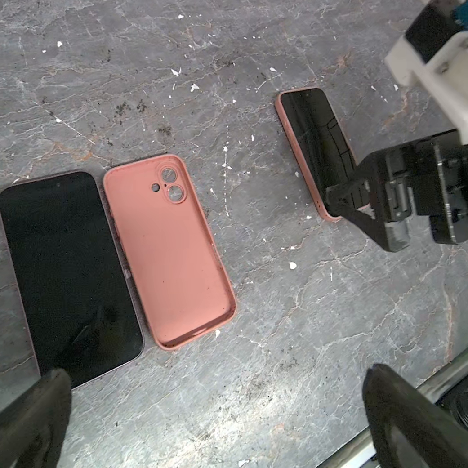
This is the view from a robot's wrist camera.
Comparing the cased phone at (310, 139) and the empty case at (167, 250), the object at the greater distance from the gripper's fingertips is the cased phone.
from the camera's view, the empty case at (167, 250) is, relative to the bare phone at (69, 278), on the right.
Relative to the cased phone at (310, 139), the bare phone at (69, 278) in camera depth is closer.
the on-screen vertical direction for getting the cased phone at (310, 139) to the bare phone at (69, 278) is down
